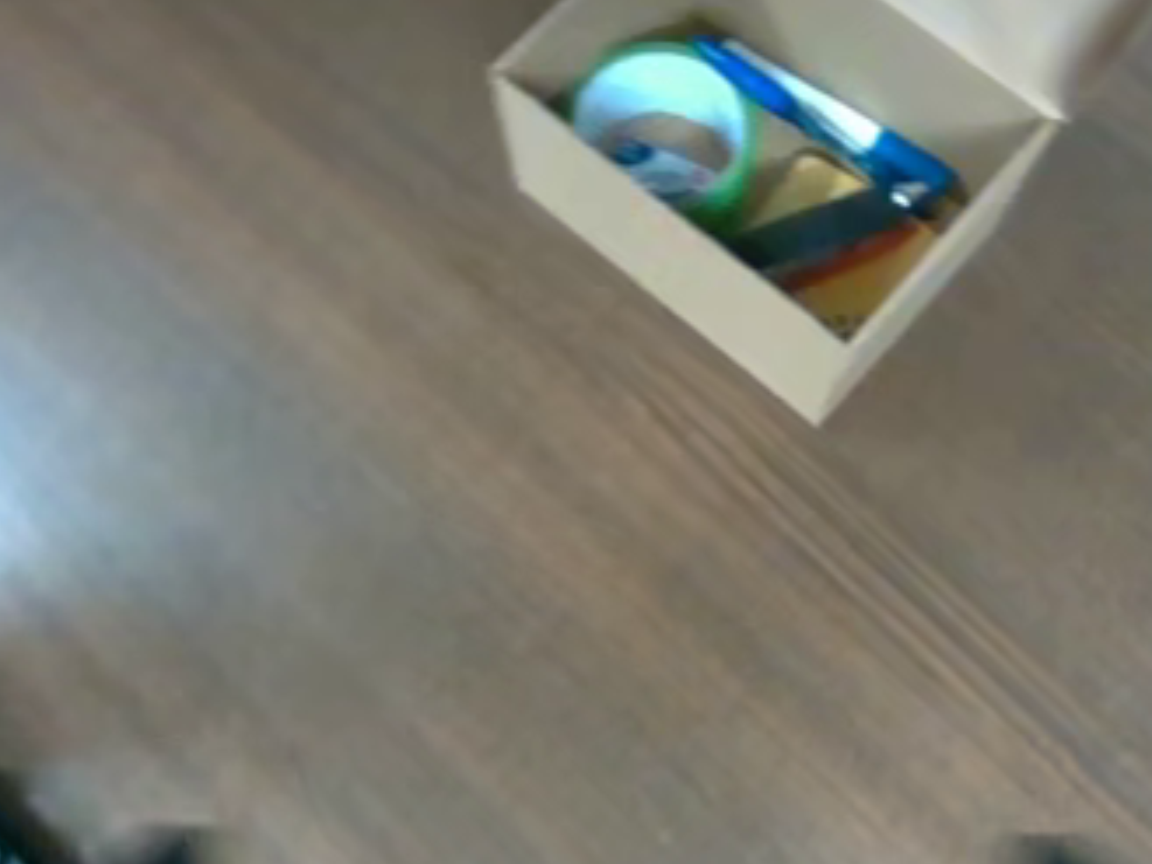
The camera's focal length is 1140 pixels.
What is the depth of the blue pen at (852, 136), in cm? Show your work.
Real size ≈ 13.2 cm
Endpoints: (701, 36), (940, 195)
Apparent size = √((940 - 701)² + (195 - 36)²) = 287 px
Depth = focal length × real size / apparent size = 1140 × 13.2 / 287 = 52.4 cm
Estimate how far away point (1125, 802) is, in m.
0.49
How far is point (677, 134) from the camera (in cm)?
56.8
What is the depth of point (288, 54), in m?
0.59
